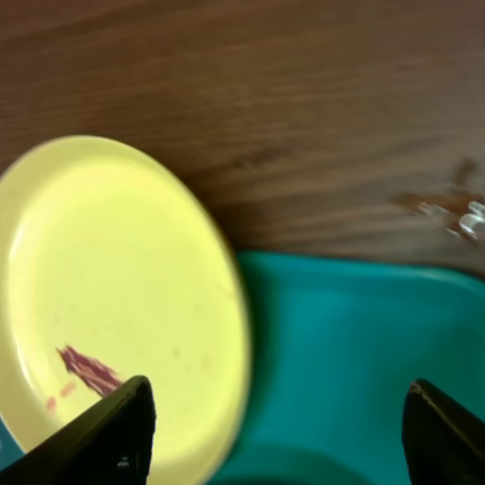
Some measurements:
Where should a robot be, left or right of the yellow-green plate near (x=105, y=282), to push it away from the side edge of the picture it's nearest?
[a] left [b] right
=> a
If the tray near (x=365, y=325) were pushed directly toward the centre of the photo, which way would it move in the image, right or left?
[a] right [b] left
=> b
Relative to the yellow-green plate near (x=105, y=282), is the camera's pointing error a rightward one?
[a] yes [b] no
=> a
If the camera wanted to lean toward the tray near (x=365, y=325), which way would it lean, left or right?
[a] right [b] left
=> a
